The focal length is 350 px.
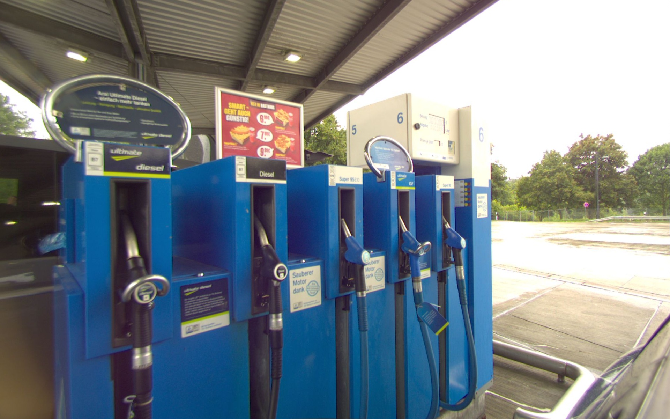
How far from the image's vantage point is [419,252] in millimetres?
11574

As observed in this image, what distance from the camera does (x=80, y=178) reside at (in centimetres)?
177

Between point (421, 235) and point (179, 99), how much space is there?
18.0m

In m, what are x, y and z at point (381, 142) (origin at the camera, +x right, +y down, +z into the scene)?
(0.27, -0.32, 1.81)

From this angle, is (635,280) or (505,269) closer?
(635,280)

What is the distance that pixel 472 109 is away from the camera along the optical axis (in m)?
2.14

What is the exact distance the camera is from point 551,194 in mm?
49992

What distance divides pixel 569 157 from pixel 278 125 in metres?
59.9

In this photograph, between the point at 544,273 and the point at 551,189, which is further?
the point at 551,189

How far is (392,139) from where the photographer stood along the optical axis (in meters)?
1.86

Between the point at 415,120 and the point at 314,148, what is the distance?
0.58m

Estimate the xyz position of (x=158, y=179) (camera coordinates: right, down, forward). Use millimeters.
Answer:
(-537, -78, 1085)

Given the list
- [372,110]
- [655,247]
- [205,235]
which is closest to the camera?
[372,110]

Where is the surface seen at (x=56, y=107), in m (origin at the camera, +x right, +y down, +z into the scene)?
(-10.18, -3.49, 12.85)

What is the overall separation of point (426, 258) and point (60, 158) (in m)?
9.63

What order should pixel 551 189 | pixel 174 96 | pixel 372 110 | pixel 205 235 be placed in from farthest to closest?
pixel 551 189, pixel 205 235, pixel 372 110, pixel 174 96

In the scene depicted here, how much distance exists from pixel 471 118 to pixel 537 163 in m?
57.2

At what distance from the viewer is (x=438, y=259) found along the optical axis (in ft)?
32.6

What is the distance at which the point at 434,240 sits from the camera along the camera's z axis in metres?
15.4

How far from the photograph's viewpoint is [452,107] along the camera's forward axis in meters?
2.22

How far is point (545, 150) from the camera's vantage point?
5174 centimetres

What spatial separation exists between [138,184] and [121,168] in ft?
1.77

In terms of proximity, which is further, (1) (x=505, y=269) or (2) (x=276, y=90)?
(1) (x=505, y=269)
